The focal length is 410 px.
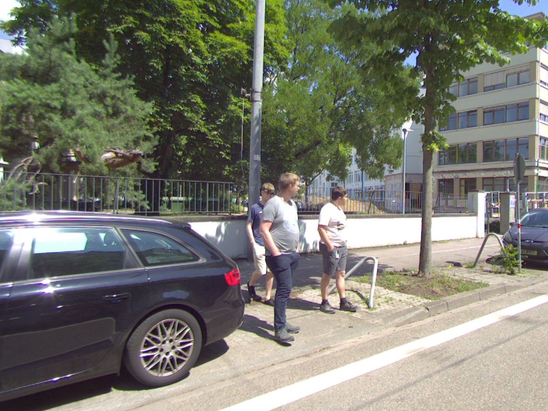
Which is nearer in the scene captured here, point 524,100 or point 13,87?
point 13,87

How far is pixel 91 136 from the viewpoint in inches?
413

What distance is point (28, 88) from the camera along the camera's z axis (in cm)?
1129

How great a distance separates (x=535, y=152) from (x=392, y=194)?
124 feet

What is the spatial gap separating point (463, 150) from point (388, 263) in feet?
170

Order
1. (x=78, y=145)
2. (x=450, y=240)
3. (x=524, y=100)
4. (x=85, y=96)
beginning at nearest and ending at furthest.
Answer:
(x=78, y=145), (x=85, y=96), (x=450, y=240), (x=524, y=100)

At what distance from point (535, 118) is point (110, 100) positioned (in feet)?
144

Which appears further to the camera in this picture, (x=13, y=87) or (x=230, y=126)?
(x=230, y=126)

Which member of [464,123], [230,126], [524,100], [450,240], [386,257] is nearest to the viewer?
[386,257]

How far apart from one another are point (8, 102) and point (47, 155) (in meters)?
1.45

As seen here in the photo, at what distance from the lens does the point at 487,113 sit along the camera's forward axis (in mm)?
47606

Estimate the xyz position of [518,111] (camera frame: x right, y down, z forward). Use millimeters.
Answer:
(26895, -9965, 43568)

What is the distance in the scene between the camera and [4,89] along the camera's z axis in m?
11.2

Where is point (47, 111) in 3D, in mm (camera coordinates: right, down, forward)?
(-5827, -2334, 11159)

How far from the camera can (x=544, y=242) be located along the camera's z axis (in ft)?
30.9

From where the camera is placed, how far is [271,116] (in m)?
17.4

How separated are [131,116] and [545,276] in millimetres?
12939

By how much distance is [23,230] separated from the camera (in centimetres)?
320

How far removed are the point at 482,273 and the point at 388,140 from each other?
1334 cm

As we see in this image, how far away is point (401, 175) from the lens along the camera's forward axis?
64815 millimetres

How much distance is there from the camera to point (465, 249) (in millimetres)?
12297

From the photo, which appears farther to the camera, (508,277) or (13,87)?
(13,87)

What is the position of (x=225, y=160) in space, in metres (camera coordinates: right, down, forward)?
(-2.12, -1.96, 18.90)
